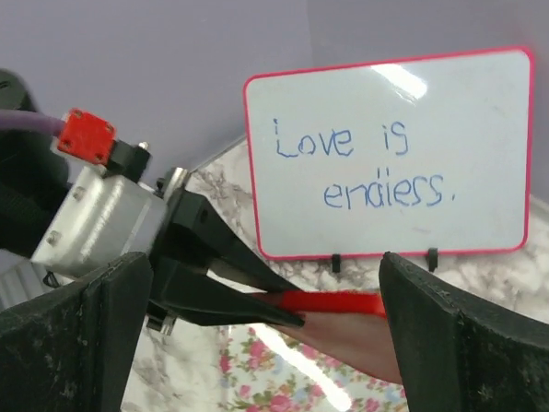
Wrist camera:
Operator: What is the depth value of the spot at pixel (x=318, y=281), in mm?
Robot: ~663 mm
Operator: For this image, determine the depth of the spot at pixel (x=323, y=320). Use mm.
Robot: ~258 mm
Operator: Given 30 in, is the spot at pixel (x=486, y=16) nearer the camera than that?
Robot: Yes
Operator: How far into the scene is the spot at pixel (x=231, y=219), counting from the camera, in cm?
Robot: ~77.3 cm
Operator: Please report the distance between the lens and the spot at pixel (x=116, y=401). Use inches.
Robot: ~4.8 in
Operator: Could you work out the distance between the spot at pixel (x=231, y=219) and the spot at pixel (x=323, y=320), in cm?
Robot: ~52.9 cm
